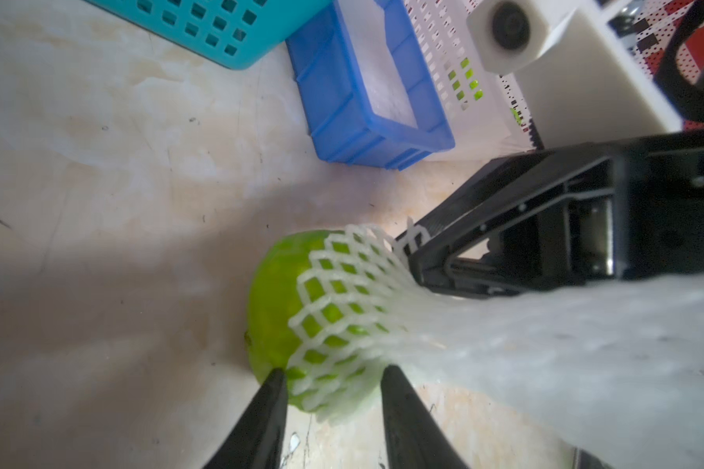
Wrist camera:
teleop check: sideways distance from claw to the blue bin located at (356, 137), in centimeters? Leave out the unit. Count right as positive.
1.6

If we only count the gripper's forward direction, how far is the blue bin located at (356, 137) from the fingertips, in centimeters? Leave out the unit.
12.9

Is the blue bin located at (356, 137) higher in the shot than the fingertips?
yes

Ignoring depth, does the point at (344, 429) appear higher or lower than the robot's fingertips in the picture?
lower

